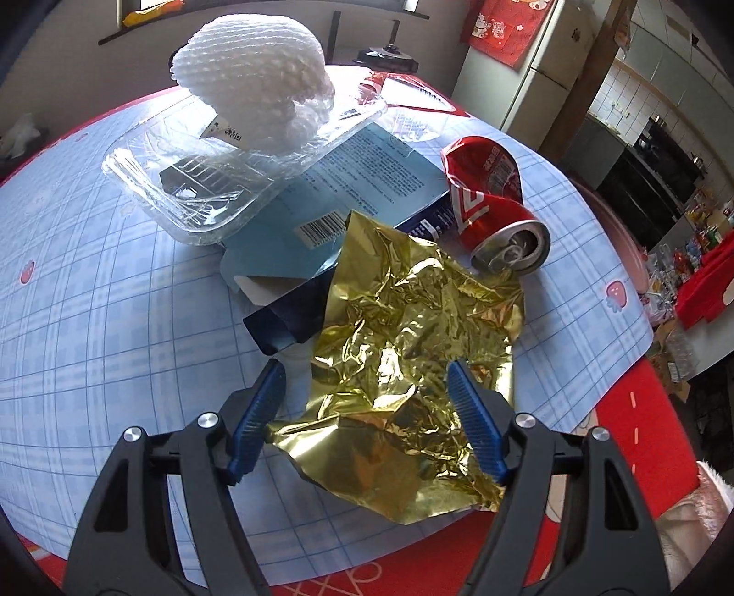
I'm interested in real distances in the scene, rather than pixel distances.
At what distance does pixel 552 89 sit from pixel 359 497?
1771 mm

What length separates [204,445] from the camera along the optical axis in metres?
0.060

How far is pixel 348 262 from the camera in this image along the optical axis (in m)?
0.112

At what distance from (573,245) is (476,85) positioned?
155.5 centimetres

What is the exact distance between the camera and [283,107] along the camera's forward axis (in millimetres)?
111

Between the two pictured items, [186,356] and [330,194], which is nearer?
[186,356]

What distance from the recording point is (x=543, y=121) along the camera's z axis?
46.59 inches

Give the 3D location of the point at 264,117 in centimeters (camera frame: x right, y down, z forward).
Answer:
(-4.9, -8.4, 10.9)

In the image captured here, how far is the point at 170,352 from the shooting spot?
111mm

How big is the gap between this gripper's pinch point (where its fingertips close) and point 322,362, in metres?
0.034

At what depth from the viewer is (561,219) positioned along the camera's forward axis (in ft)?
0.648

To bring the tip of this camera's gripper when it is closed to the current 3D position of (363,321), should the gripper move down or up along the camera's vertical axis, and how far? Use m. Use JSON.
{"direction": "up", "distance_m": 0.024}

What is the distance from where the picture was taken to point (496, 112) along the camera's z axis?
115.9 centimetres

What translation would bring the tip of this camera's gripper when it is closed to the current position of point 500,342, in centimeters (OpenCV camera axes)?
(6.8, -1.0, 0.1)

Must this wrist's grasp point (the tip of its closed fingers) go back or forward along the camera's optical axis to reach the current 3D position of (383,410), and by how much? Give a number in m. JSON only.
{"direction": "back", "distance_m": 0.038}

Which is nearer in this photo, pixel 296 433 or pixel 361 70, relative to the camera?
pixel 296 433

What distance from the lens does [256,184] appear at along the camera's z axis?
0.406 ft

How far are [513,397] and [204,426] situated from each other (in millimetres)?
132

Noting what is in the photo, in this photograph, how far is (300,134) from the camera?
0.131m

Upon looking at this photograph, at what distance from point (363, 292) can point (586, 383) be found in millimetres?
163

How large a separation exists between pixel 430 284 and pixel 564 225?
17.1cm

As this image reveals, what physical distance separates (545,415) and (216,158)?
23.0cm

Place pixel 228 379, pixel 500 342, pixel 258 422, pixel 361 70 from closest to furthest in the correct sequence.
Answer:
pixel 258 422 → pixel 228 379 → pixel 500 342 → pixel 361 70

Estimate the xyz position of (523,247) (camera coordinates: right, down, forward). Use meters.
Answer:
(0.082, -0.024, 0.131)

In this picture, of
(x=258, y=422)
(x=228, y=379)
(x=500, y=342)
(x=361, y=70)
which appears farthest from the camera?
(x=361, y=70)

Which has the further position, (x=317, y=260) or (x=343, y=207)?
(x=343, y=207)

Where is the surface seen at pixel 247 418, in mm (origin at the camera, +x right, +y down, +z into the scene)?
(-37, 38, 76)
